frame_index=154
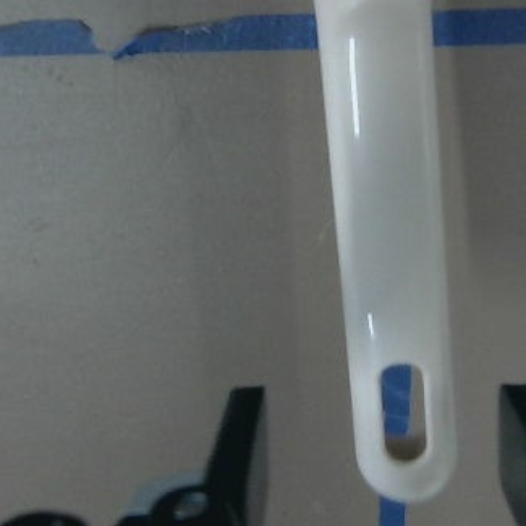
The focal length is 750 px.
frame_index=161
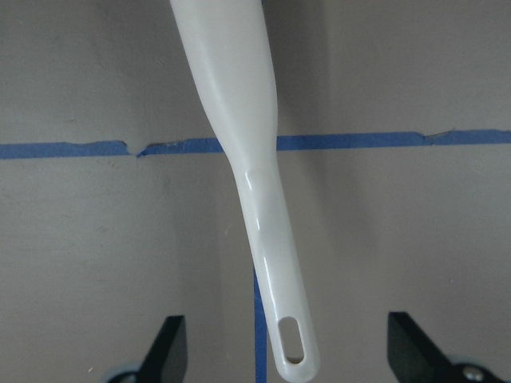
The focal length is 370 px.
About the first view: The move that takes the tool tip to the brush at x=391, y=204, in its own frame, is 0 inches to the right, 2 inches up and 0 inches back.
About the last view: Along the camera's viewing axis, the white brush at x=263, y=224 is 7 inches out.
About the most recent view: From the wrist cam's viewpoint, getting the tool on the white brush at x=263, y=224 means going up.
